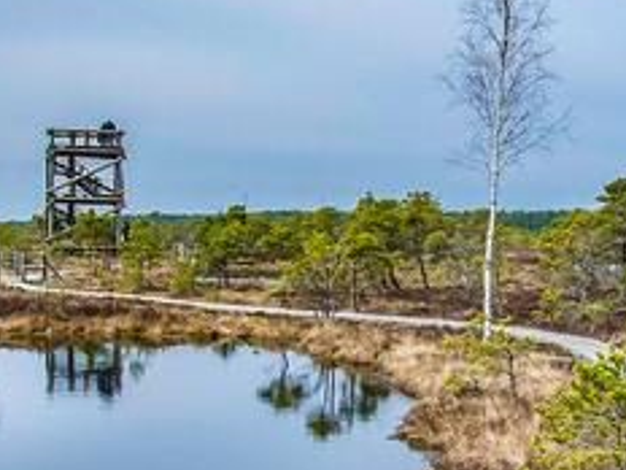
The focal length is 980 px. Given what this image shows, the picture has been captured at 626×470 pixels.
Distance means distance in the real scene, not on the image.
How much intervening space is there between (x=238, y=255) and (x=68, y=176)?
10632 millimetres

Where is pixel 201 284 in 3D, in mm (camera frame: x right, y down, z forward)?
(-6075, 2802, 56610)

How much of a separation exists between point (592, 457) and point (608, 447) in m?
0.41

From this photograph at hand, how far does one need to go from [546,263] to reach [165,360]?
1572 cm

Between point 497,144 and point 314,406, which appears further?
point 314,406

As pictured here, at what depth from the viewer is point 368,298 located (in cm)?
4823

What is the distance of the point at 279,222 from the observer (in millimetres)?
58862

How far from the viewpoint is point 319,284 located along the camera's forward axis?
44.6m

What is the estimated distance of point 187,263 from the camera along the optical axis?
54.8 meters

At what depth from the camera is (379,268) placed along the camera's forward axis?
44518mm

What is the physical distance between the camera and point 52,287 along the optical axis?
177 feet

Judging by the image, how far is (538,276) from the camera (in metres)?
50.1

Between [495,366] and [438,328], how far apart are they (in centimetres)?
1195

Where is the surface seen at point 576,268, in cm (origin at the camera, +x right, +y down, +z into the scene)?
(1032, 134, 3758)

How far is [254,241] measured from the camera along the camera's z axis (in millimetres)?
57423

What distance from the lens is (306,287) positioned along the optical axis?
47384 millimetres

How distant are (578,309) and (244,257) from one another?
104ft

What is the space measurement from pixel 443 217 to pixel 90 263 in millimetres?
21825

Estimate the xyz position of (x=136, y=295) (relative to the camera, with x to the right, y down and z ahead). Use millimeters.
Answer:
(-8765, 3089, 51865)
